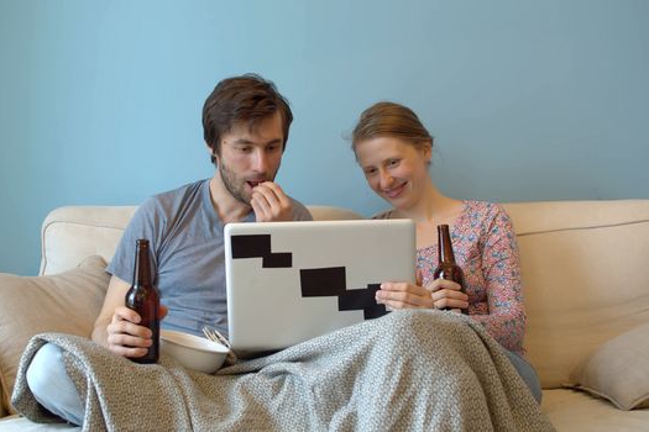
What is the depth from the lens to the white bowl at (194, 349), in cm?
141.9
